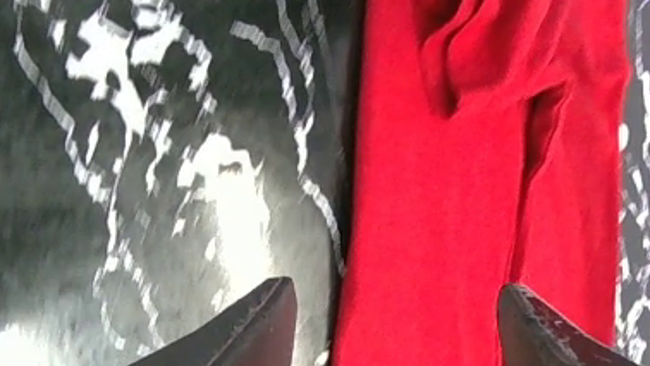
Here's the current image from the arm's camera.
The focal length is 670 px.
The axial distance from the jaws to the red cloth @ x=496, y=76 is 189 mm.
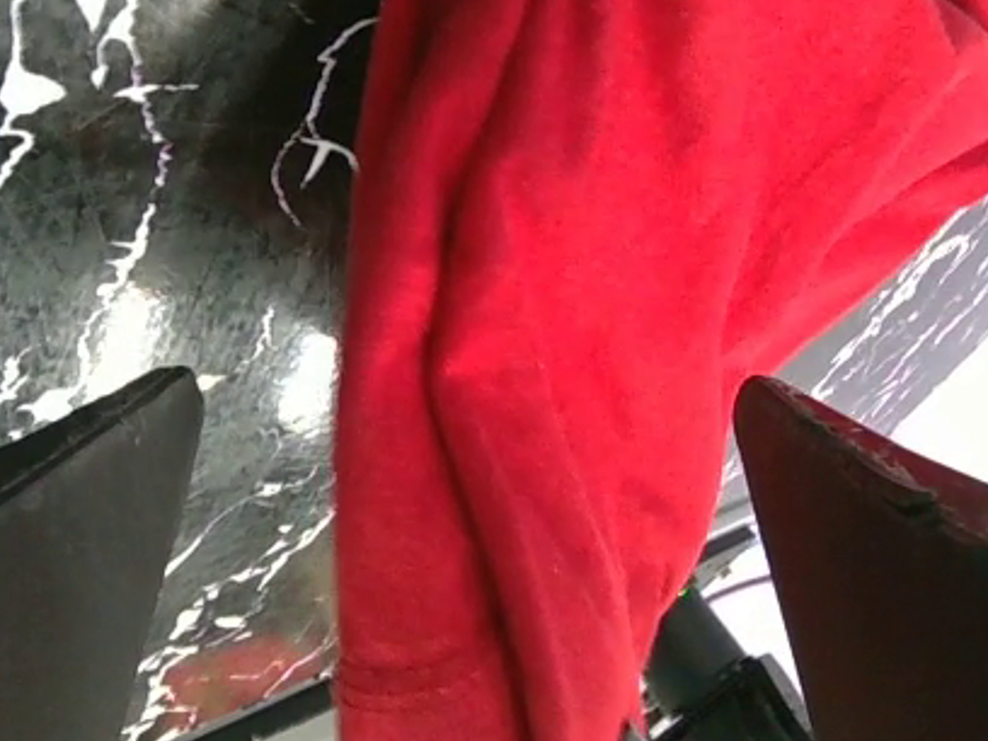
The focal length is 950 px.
The axial distance from the jaws to the red cloth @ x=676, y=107 is 30 mm.
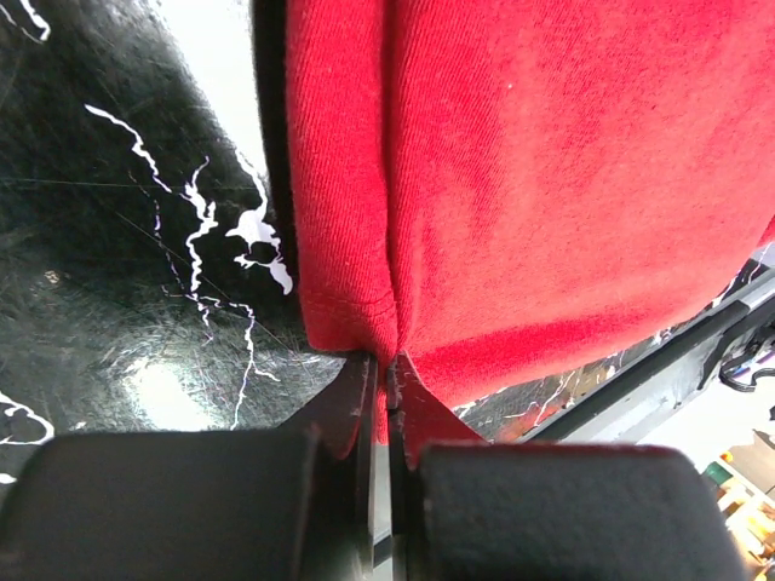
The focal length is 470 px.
The axial distance from the jaws to the red cloth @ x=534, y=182 is 31 mm.
